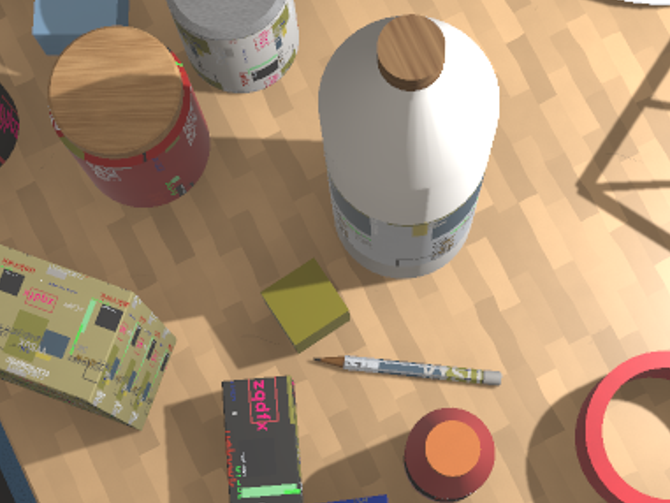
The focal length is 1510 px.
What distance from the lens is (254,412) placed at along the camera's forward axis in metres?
0.90

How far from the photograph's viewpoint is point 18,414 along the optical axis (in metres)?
0.94

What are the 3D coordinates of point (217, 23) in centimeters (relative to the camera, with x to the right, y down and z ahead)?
(-6.8, -13.1, 86.9)

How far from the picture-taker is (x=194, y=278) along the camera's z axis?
95.2 cm

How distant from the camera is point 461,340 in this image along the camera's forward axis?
3.079 feet

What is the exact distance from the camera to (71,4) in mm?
948

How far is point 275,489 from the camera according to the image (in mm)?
886

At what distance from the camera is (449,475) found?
0.82 m

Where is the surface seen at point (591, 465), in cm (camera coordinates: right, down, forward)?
(14.9, 12.4, 87.6)

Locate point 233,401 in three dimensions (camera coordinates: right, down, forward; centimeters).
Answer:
(-6.0, 8.9, 89.7)

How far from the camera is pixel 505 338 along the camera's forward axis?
93.8cm

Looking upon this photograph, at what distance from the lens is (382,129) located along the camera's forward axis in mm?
692
